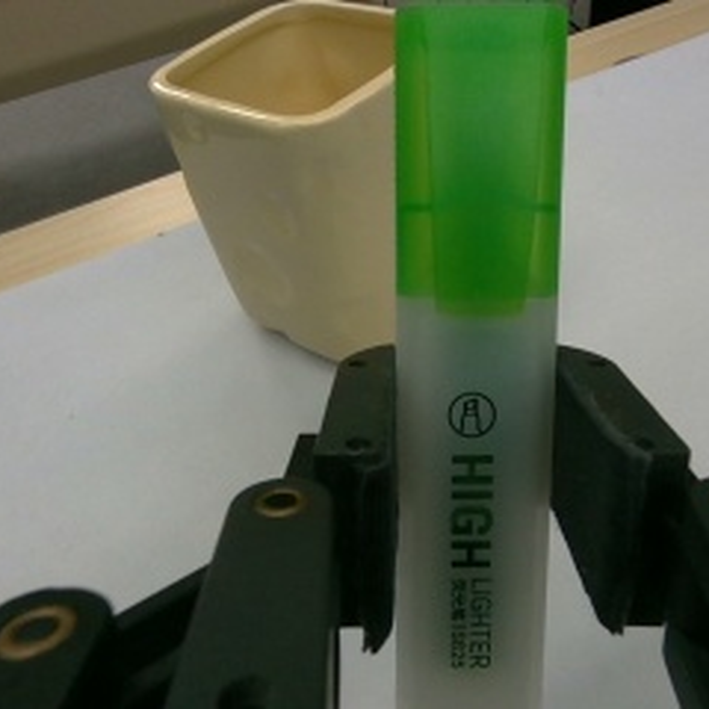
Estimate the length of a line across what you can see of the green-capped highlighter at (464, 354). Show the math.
Actual size ≈ 2.1 cm
Edges: (400, 354), (553, 354)
Size in the image = 553 - 400 = 153 px
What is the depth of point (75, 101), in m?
2.19
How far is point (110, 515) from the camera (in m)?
0.24
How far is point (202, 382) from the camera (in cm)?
27.5
